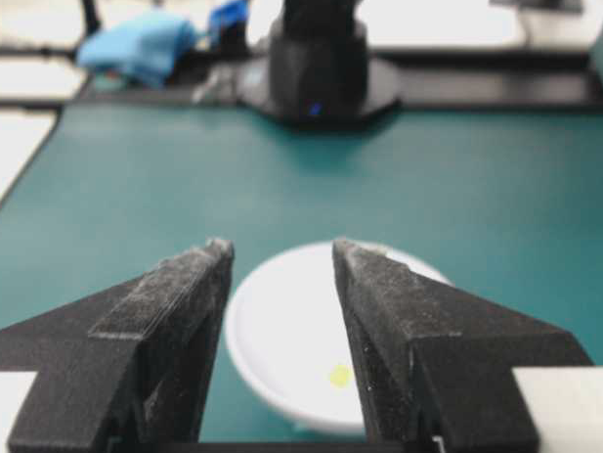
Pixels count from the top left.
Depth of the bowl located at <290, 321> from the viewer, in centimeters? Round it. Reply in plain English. The bowl located at <290, 321> sits 45 cm from the camera.
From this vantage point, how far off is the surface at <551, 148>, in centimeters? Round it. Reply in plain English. In camera coordinates, the surface at <551, 148> has a depth of 71 cm.
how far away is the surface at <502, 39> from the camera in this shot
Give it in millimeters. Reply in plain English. The surface at <502, 39> has a depth from the camera of 1031 mm.
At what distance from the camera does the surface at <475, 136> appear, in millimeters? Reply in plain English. The surface at <475, 136> sits 722 mm from the camera.
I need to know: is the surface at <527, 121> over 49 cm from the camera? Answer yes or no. Yes
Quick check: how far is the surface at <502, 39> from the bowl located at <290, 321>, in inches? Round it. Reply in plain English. The actual distance between the surface at <502, 39> and the bowl located at <290, 321> is close to 30 in.
